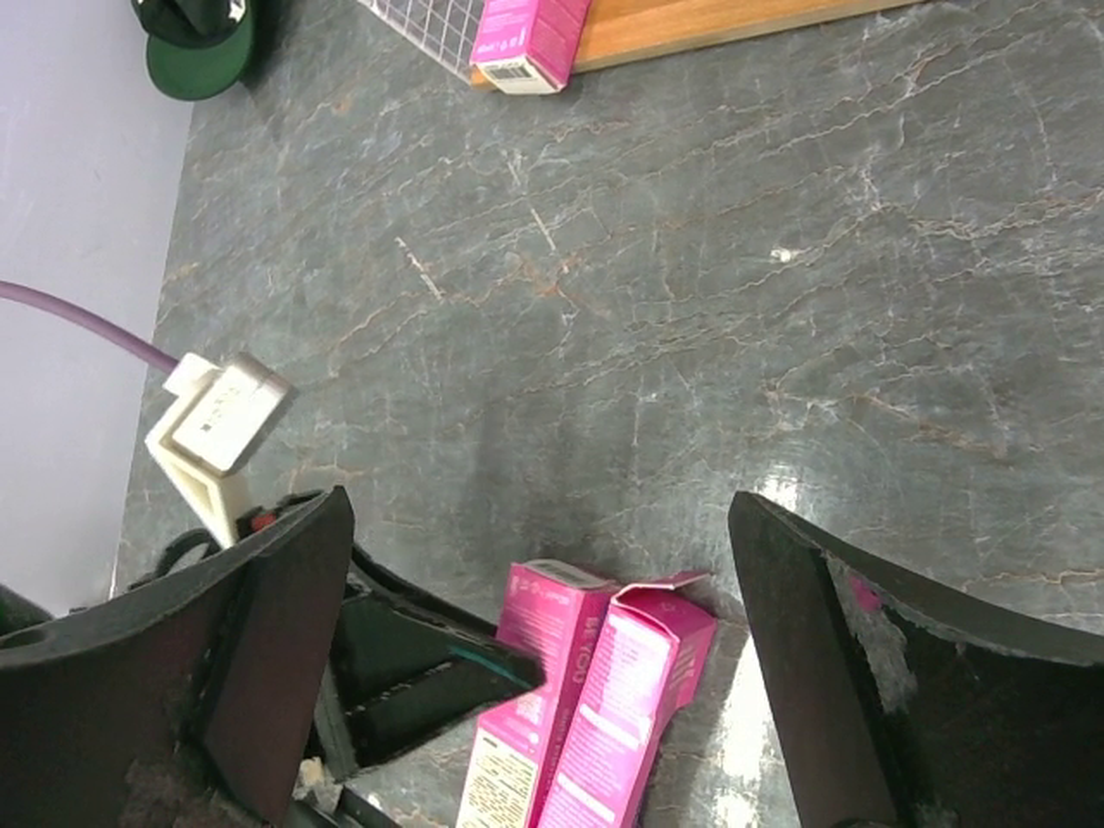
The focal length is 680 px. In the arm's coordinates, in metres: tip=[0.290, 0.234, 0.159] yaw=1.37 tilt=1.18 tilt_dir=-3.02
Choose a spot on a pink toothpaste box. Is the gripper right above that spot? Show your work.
Pink toothpaste box: pixel (652, 646)
Spot straight below the gripper: (771, 526)
Error right in the picture ≈ -0.032 m
Error up in the picture ≈ -0.043 m
Picture right, in the arm's axes = (cos(yaw), sin(yaw)) = (cos(1.37), sin(1.37)) = (0.199, 0.980)
Picture up, in the arm's axes = (-sin(yaw), cos(yaw)) = (-0.980, 0.199)
Move = error right × picture right + error up × picture up = -0.032 × (0.199, 0.980) + (-0.043) × (-0.980, 0.199) = (0.036, -0.040) m
Goal = tip + move = (0.290, 0.234) + (0.036, -0.040) = (0.326, 0.194) m
Distance to move = √(0.036² + (-0.040)²) = 0.054 m
Lined up (within 0.02 m)? 0.054 ≥ 0.02, so no
